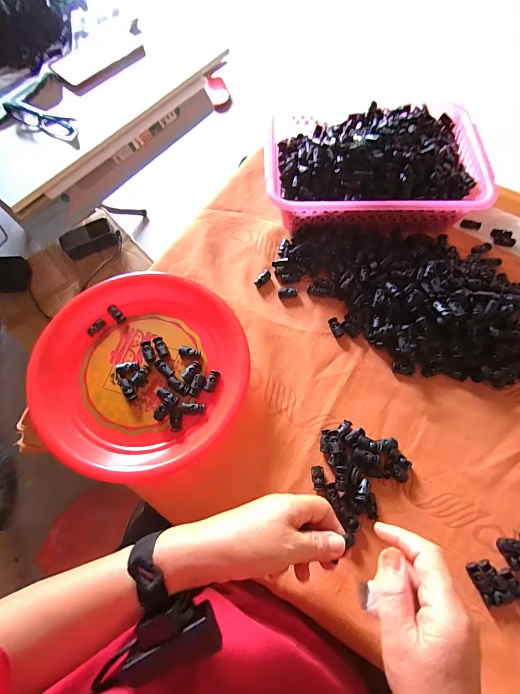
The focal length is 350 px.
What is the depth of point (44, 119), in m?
0.587
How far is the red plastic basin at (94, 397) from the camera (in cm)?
43.3
